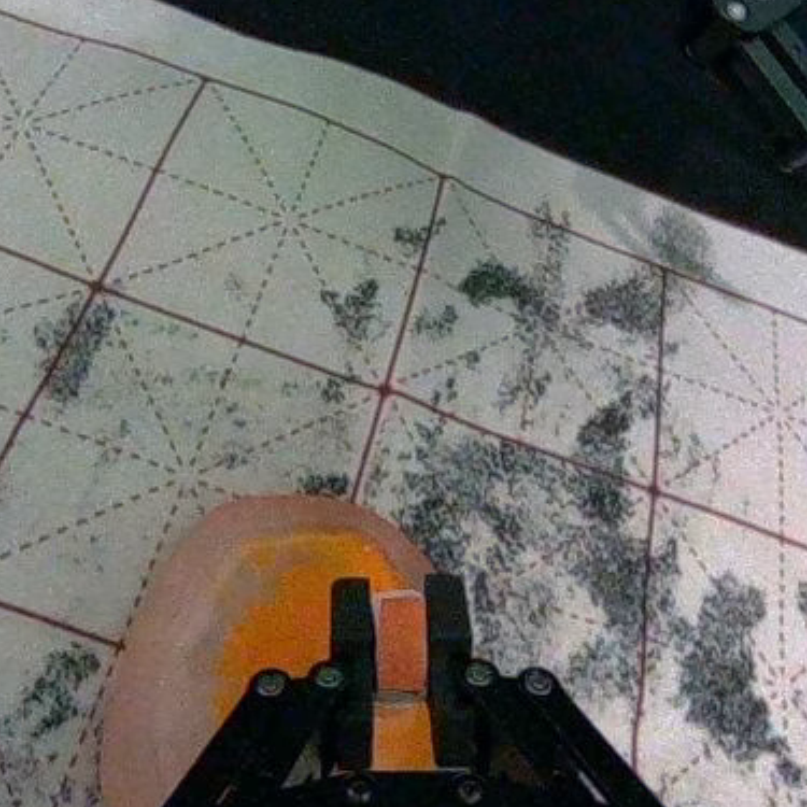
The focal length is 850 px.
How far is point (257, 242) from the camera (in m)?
0.293
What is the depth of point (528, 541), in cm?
26.6
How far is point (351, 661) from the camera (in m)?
0.146
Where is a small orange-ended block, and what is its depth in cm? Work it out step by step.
Location: (401, 620)
Edge pixels: (398, 590), (402, 691)
Apparent size = √((402 - 398)² + (691 - 590)²) = 101 px
True size ≈ 1.7 cm
Distance from the camera = focal length × true size / apparent size = 850 × 1.7 / 101 = 14.3 cm
